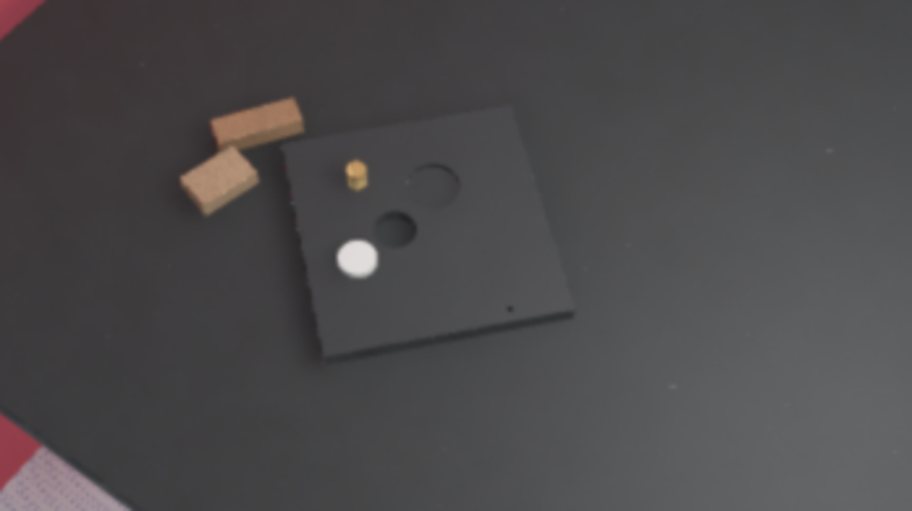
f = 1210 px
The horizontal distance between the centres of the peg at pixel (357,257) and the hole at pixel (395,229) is 0.042 m.
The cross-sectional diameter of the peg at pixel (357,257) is 0.030 m.
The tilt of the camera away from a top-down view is 31°.
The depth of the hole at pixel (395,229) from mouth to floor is 0.012 m.
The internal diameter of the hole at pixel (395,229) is 0.035 m.
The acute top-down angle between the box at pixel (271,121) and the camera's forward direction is 66°.
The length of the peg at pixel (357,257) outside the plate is 0.007 m.
